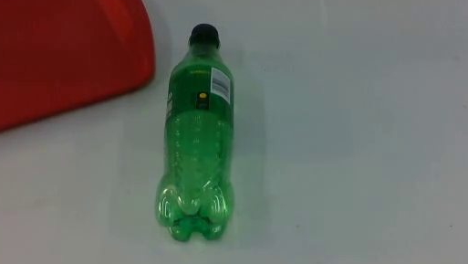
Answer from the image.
width of the bottle at (194, 191) (millimeters) = 58
measured depth of the red tray at (45, 40) (millimeters) = 620
